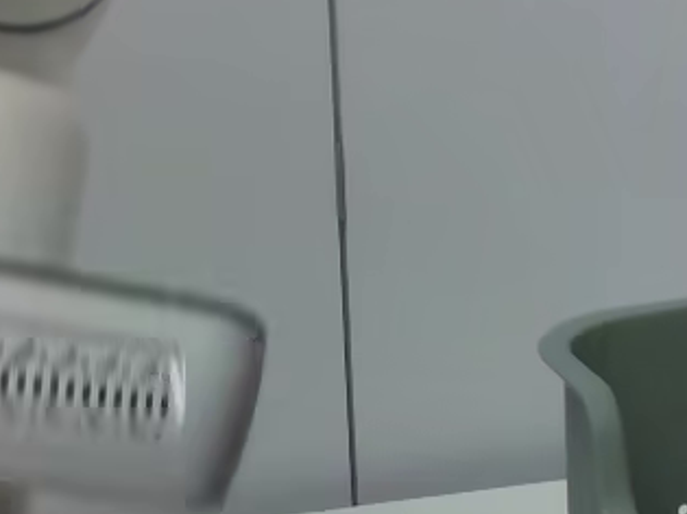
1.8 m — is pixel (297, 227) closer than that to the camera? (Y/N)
Y
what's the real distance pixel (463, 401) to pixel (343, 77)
0.206 m
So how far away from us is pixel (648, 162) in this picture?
0.752 m
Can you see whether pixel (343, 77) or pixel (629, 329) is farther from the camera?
pixel (343, 77)
